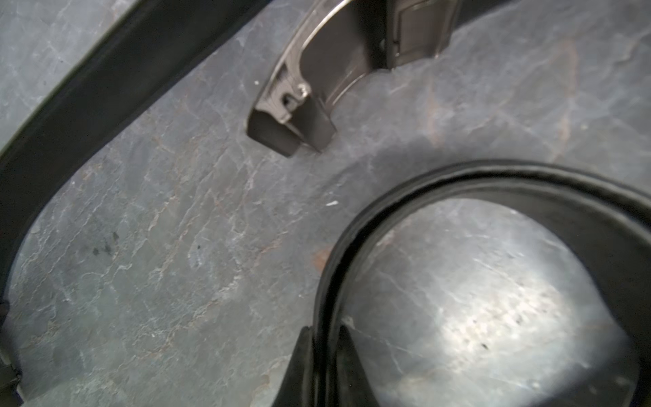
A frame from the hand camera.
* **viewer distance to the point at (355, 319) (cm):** 10.7
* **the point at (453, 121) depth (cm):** 9.6
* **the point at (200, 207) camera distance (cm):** 13.0
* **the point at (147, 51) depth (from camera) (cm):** 11.5
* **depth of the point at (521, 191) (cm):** 8.8
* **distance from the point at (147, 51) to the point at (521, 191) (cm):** 18.1
